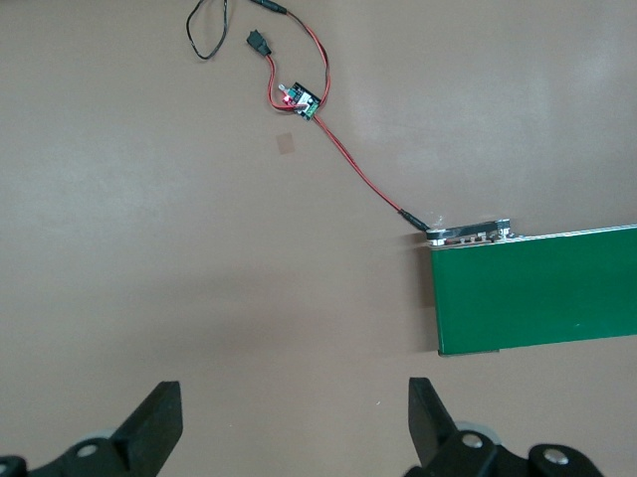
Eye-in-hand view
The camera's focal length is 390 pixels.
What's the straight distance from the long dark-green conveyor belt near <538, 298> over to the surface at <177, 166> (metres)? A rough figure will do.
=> 0.56 m
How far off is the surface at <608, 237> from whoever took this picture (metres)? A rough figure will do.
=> 0.50 m
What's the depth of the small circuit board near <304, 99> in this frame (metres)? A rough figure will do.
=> 0.56 m
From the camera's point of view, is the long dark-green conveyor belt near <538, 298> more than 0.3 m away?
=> yep
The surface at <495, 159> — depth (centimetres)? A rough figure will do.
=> 57 cm
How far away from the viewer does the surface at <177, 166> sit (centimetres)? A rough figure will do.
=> 59 cm
